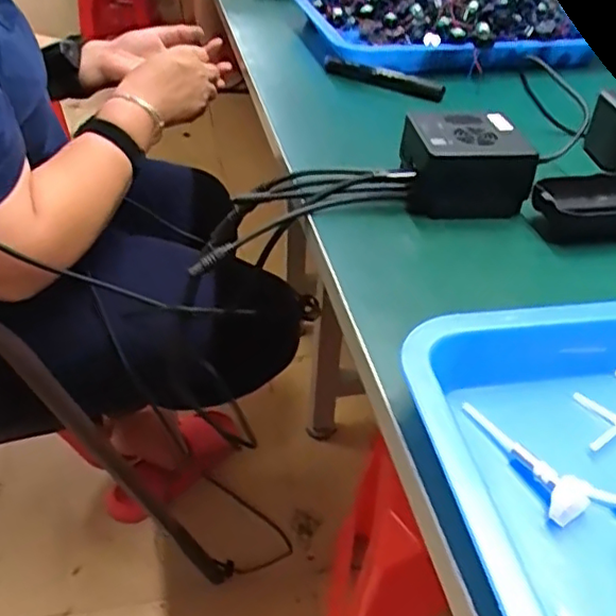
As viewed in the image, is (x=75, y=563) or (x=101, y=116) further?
(x=75, y=563)

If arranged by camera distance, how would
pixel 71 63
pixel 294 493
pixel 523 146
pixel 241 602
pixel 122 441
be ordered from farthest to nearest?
pixel 294 493 → pixel 122 441 → pixel 241 602 → pixel 71 63 → pixel 523 146

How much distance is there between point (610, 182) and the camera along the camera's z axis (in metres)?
0.46

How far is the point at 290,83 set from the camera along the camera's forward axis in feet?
3.55

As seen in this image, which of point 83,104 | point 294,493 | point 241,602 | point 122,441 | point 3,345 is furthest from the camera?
point 294,493

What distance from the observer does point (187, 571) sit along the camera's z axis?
1032 mm

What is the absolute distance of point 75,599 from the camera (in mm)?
1004

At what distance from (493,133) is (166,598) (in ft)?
2.87

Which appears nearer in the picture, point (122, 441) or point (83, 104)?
point (83, 104)

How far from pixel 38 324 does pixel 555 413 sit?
53.6 centimetres

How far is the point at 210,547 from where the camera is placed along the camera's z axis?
102.1 cm

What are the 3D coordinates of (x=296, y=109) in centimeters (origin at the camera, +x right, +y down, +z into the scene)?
(-2.0, -35.4, 116.1)

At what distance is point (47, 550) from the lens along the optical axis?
1.08m

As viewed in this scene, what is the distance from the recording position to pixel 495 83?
665 millimetres

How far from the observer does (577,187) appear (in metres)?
0.46

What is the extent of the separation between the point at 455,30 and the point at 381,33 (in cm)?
12.8

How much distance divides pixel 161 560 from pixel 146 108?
0.73 metres

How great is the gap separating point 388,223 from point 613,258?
151 mm

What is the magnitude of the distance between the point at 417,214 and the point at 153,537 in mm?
847

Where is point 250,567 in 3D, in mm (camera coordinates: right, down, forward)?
(-91, 410, 1024)

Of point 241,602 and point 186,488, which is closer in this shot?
point 241,602

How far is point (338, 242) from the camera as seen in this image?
0.43 meters

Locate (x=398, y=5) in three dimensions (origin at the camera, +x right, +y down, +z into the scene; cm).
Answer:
(10.8, -35.9, 77.1)
